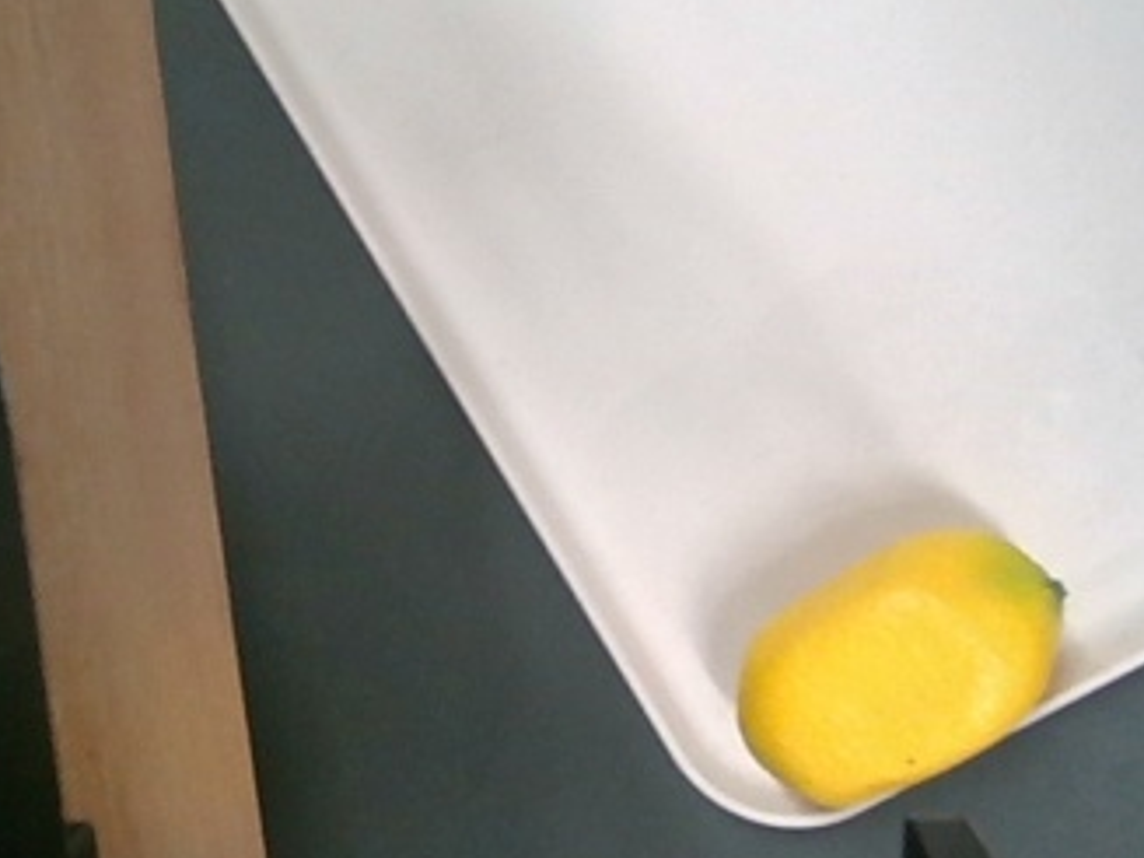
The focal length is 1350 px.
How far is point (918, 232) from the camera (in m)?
0.343
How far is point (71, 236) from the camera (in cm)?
23.9
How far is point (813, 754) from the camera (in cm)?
31.4
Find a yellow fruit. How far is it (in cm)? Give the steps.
Location: (914, 660)
Opposite edges: (754, 748), (1054, 581)
Apparent size = sqrt((1054 - 754)**2 + (748 - 581)**2) = 343 px
Real size ~ 8.0 cm
Distance = focal length * real size / apparent size = 1350 * 8.0 / 343 = 31.5 cm
